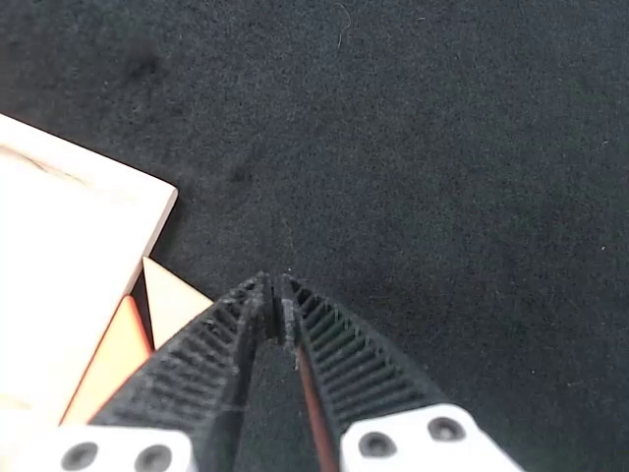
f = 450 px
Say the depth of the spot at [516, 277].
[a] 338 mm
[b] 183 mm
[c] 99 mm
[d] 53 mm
b
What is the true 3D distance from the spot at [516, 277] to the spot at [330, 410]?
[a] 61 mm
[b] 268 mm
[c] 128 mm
c
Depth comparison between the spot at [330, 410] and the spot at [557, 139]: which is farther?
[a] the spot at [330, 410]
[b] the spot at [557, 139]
b
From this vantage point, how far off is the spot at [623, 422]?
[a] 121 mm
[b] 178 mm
b
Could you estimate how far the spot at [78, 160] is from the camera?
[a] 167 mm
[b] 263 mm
a
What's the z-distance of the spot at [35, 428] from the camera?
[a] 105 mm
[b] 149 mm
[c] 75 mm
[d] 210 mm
b
